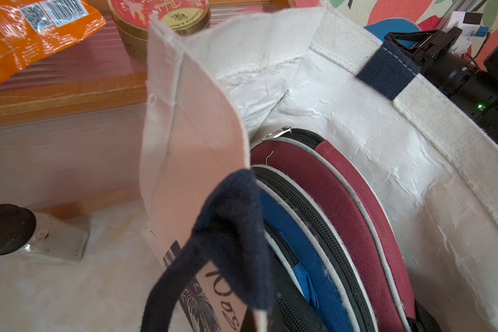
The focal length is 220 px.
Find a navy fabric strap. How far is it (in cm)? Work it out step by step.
Pixel: (390, 70)
Edges: (371, 57), (406, 85)
Size in the image = √((406 - 371)² + (85 - 57)²) = 45 px
True size ≈ 3.1 cm
Distance = focal length · true size / size in the image = 220 · 3.1 / 45 = 15.2 cm
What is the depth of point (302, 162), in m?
0.144
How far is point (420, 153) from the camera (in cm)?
17.0
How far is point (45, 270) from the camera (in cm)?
27.4
